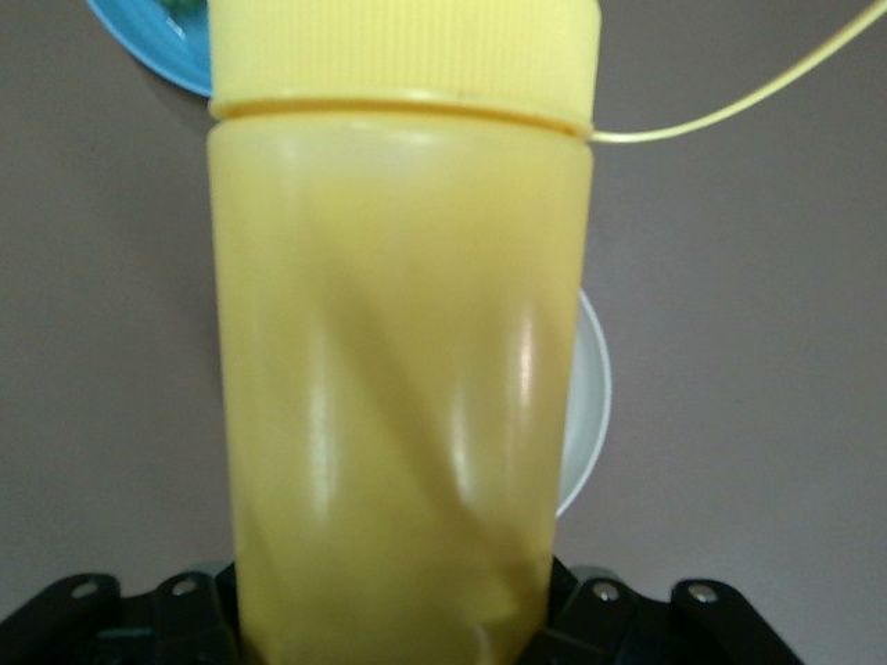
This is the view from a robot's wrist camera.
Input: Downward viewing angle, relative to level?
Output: Around 84 deg
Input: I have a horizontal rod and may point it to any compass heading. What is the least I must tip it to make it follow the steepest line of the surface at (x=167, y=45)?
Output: Around 35 deg
